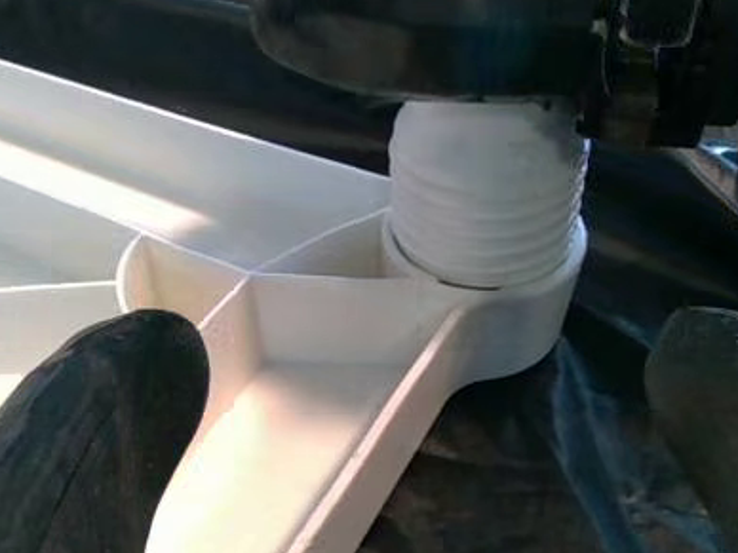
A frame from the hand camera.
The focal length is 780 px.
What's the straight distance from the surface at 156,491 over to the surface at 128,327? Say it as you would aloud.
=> two centimetres
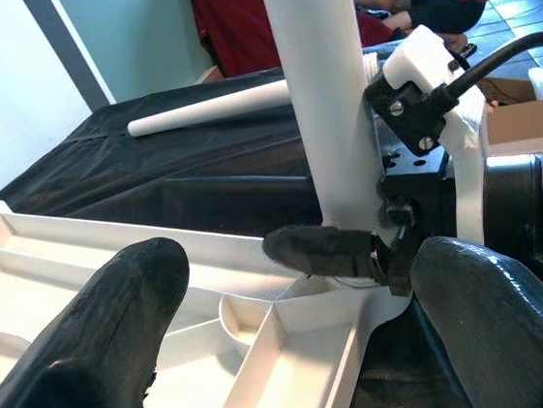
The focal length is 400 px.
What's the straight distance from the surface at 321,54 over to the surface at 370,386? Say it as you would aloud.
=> fifteen centimetres
